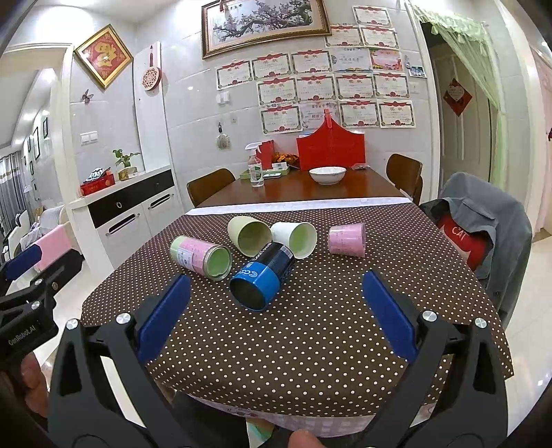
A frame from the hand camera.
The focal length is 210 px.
greater camera distance (the blue cup at pixel <264, 277>, pixel <380, 53>):
pixel <380, 53>
sensor-to-pixel <248, 367> distance:
209 mm
pixel <132, 83> z distance from camera:
1377 mm
depth of pixel <343, 334>:
240 mm
deeper of pixel <212, 192> and pixel <301, 318>:
pixel <212, 192>
distance from the blue cup at pixel <264, 277> to pixel <380, 53>:
1601 mm
depth reading for pixel <230, 111>:
1422 mm
pixel <248, 367> to pixel <230, 111> dist:
1568 mm
